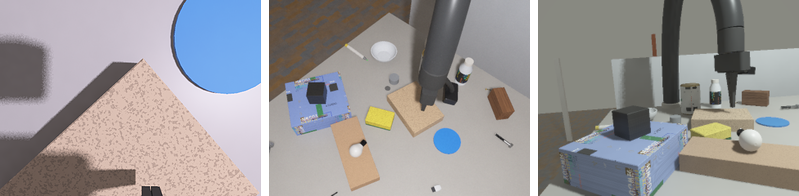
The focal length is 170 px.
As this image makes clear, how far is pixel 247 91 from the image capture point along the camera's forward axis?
0.469ft

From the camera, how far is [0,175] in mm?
148

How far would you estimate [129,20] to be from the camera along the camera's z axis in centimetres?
13.5

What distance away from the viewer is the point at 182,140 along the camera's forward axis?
0.11 meters

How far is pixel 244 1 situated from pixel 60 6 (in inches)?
5.48

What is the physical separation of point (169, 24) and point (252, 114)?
10.3 centimetres

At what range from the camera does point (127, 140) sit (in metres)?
0.11

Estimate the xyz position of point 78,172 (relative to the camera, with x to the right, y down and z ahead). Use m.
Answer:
(-0.034, 0.048, 0.112)

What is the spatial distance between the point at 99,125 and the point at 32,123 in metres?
0.07

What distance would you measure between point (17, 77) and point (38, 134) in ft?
0.16

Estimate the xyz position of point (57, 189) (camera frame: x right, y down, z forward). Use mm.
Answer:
(-48, 60, 113)

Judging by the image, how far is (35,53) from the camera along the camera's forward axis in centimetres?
13.7

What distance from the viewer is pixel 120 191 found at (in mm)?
114

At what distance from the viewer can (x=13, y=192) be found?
112 mm

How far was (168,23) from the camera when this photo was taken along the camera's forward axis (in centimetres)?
13.6

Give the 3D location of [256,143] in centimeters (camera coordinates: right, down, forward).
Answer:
(11.0, 3.9, 14.8)
